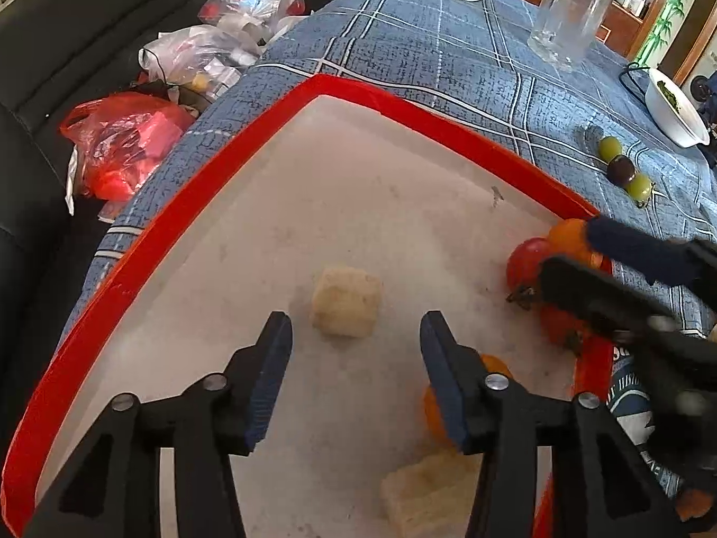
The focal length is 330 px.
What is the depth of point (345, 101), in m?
0.187
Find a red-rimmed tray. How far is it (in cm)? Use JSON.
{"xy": [171, 227], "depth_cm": 12.2}
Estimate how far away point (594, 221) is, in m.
0.115
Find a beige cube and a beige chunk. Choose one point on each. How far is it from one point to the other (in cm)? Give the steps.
Beige cube: pixel (346, 294), depth: about 12.4 cm
Beige chunk: pixel (430, 492), depth: about 8.3 cm
Offset in the image plane: about 7.0 cm
Depth offset = 12.4 - 8.3 = 4.1 cm
Total distance = sqrt(offset in the image plane^2 + depth offset^2) = sqrt(7.0^2 + 4.1^2) = 8.1 cm
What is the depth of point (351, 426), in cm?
11.2
